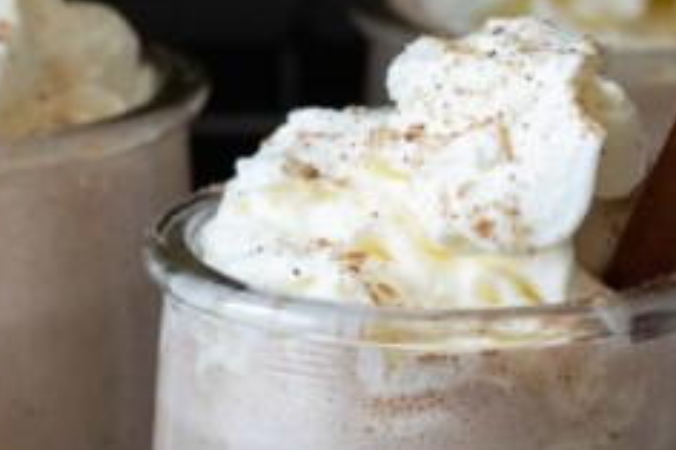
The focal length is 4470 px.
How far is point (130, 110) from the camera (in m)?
0.649
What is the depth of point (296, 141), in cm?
57.9
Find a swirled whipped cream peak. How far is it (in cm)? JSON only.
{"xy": [442, 179], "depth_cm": 55.6}
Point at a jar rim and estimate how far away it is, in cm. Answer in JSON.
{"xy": [431, 325], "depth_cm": 55.0}
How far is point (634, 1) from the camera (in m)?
0.703
